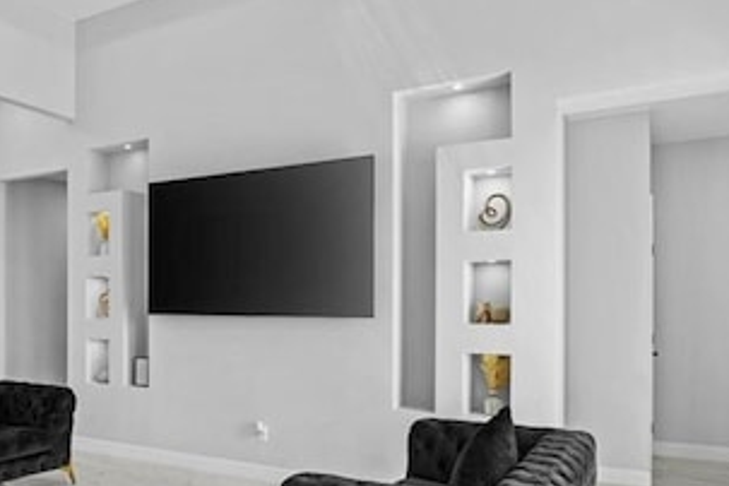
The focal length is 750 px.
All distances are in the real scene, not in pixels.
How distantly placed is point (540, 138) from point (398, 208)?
924 mm

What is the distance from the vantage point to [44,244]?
23.5 ft

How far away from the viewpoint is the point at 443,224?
4775 millimetres

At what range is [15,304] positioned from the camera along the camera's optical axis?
679 cm

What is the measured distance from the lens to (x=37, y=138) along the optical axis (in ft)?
21.2

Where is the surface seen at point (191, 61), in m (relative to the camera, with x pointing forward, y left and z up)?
(5.73, 1.35, 1.40)

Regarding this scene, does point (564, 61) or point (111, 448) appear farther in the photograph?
point (111, 448)

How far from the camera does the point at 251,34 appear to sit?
5526 millimetres

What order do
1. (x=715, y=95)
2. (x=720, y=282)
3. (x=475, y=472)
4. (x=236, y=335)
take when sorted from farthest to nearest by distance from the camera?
(x=720, y=282), (x=236, y=335), (x=715, y=95), (x=475, y=472)

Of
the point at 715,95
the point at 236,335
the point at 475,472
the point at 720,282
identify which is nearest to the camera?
the point at 475,472

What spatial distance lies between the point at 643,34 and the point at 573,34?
1.15ft

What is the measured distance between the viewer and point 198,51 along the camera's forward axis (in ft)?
18.7

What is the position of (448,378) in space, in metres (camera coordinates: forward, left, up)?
(4.71, -0.48, -0.83)

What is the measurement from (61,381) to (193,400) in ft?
8.18

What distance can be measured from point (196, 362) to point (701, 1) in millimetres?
3805

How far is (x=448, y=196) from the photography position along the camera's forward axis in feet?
15.7

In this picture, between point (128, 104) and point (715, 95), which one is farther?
point (128, 104)

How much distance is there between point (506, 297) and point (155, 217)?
261 centimetres

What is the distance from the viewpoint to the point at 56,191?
7.31 m

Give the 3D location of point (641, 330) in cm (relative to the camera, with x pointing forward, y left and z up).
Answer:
(552, -179, -61)

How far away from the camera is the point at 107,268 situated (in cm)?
593

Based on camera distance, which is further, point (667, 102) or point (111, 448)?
point (111, 448)

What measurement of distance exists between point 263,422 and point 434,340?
1.34 metres
